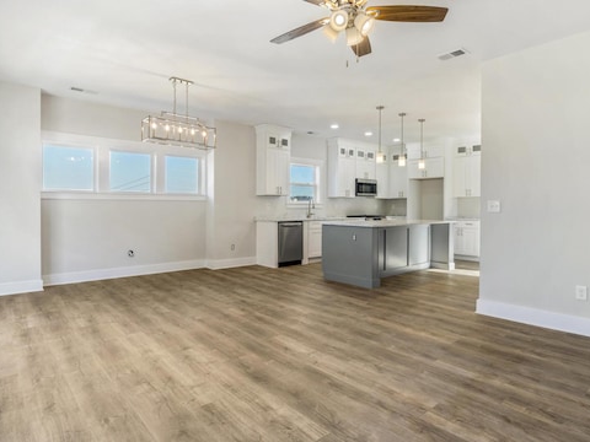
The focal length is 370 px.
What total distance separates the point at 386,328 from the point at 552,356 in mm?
1317

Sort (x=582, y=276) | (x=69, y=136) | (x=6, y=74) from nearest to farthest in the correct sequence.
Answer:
1. (x=582, y=276)
2. (x=6, y=74)
3. (x=69, y=136)

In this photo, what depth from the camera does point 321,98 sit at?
540 cm

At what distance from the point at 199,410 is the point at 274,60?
343 cm

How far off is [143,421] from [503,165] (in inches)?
151

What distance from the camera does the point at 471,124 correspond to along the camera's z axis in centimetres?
683

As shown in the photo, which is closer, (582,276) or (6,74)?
(582,276)

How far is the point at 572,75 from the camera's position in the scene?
3275 millimetres

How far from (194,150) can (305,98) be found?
2.54m

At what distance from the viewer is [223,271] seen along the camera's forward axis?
656 centimetres

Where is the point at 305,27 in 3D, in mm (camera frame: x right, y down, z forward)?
(75, -1355, 2555)

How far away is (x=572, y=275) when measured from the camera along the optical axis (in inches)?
130

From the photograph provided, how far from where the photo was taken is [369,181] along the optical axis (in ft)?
30.2

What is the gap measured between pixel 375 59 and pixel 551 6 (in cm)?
160

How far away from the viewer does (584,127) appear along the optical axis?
3.22 meters

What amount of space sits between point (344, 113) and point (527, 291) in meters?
3.98

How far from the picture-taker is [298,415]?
6.65 ft

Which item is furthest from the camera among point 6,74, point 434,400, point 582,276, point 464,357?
point 6,74

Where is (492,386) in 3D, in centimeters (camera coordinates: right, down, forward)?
(127, 106, 231)

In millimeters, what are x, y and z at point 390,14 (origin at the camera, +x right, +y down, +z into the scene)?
(633, -1373, 2401)

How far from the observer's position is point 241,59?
13.1 ft

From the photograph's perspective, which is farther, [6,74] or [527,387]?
[6,74]

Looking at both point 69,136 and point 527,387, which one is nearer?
point 527,387
